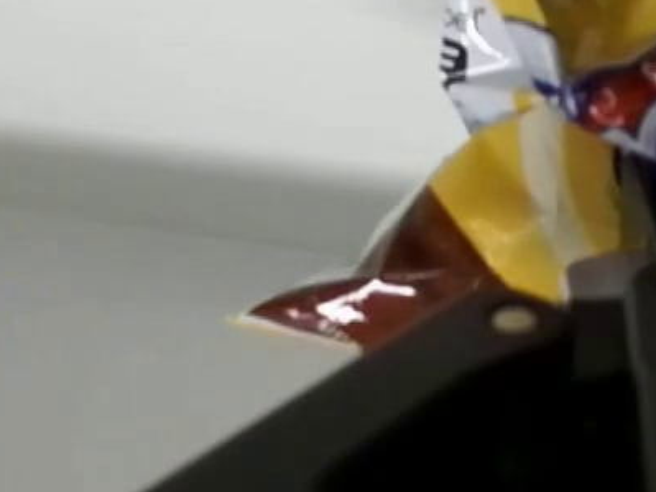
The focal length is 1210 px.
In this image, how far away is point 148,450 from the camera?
465 mm

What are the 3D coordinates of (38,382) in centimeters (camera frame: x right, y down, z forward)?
(-10.8, 5.0, 48.1)

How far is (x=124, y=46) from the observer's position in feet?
1.14

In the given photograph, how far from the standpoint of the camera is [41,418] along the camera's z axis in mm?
476

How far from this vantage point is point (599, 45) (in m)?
0.16

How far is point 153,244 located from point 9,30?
15.0 cm

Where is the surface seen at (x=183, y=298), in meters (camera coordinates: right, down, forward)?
(-0.055, 0.019, 0.480)

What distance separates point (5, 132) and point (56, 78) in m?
0.06

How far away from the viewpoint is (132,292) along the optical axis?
48.5cm

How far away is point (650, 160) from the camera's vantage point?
0.511ft

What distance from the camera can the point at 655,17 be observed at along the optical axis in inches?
5.98

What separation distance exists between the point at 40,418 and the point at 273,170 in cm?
14.1

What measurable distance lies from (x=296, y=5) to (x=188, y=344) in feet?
0.66

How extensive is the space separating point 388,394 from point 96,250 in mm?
394

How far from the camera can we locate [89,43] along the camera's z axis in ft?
1.15

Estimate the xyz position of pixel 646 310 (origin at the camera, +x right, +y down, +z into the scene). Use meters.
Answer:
(0.032, 0.007, 0.121)

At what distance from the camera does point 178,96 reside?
0.37 metres
